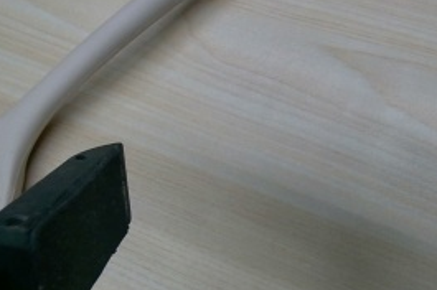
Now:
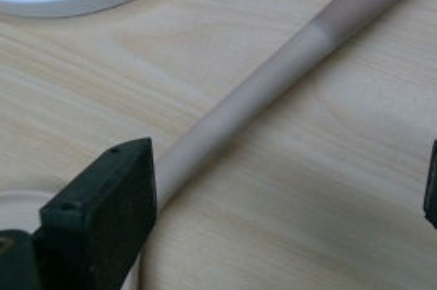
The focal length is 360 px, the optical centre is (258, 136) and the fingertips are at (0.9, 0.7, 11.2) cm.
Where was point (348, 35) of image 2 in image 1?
out of view
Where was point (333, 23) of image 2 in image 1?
out of view
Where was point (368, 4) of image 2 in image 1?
out of view
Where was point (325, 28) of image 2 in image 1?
out of view
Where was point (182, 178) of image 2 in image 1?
[55, 103]
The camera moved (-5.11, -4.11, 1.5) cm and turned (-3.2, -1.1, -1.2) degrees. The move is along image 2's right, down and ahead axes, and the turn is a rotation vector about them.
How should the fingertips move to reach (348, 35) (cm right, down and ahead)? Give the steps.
Same point in image 1: out of view, so can't triangulate
Estimated depth ≈ 14.6 cm
Right of the camera = (x - centre x) * depth / focal length = (348 - 258) * 14.6 / 360 = 3.6 cm
Down from the camera = (y - centre y) * depth / focal length = (35 - 136) * 14.6 / 360 = -4.1 cm
Offset = (right, down, depth) - fingertips = (3.6, -4.1, 14.6) - (0.9, 0.7, 11.2) = (2.7, -4.8, 3.4) cm
If I closed now, would that point be between the fingertips? no
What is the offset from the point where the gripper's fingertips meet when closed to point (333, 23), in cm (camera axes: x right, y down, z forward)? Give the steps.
Same point in image 1: out of view, so can't triangulate
Estimated depth ≈ 14.2 cm
Right of the camera = (x - centre x) * depth / focal length = (333 - 258) * 14.2 / 360 = 3.0 cm
Down from the camera = (y - centre y) * depth / focal length = (23 - 136) * 14.2 / 360 = -4.5 cm
Offset = (right, down, depth) - fingertips = (3.0, -4.5, 14.2) - (0.9, 0.7, 11.2) = (2.1, -5.2, 3.0) cm
If I closed now, would that point be between the fingertips? no
